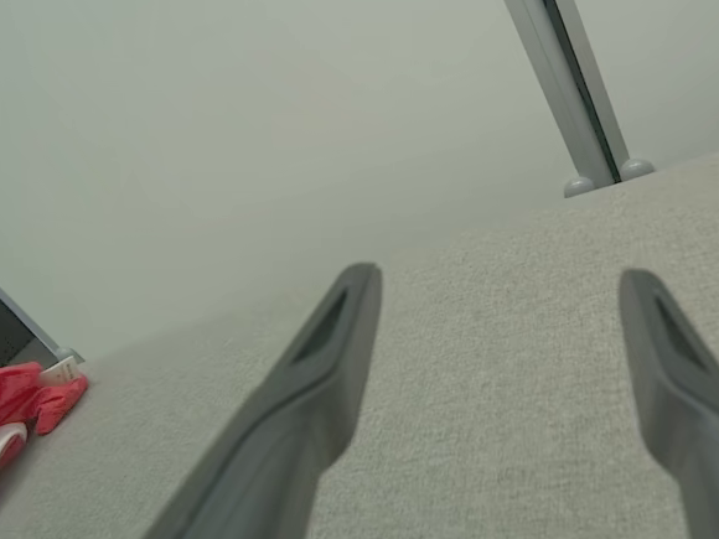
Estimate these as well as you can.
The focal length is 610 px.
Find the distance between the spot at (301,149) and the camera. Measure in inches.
31.1
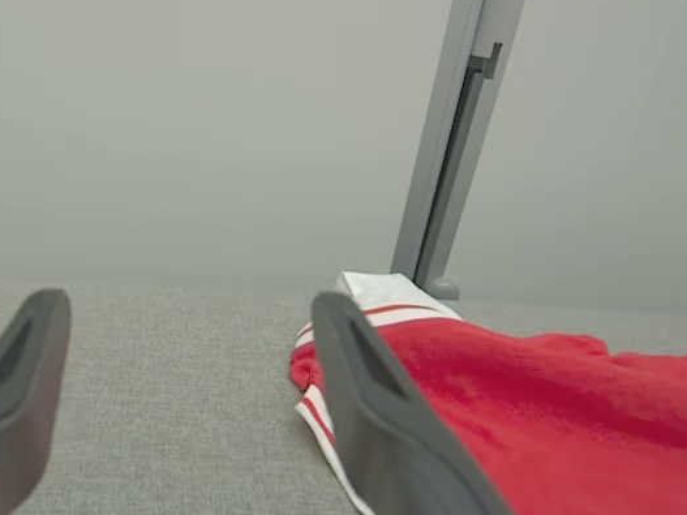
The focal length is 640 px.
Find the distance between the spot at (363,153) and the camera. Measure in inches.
27.2
